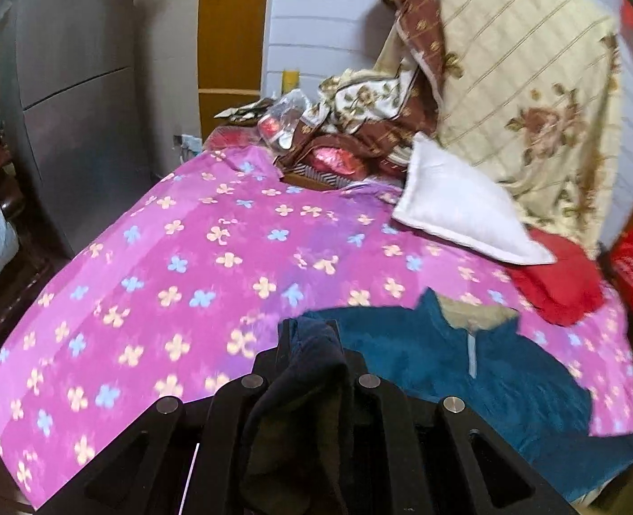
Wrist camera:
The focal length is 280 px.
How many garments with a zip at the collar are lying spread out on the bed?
Just one.
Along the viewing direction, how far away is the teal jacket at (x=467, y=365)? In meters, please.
0.353
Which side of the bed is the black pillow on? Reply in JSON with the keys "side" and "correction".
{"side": "right", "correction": "The pillow is white, not black."}
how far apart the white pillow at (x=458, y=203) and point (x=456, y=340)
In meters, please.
0.351
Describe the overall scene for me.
This is a bedroom view looking across a bed covered with a bright, flower-patterned sheet. Clothing and bedding lie on it, with a pile of patterned fabric and bagged items at the far end. A black gripper reaches in from the bottom edge, holding a dark piece of cloth.
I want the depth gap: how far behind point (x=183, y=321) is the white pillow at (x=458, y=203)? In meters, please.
0.215
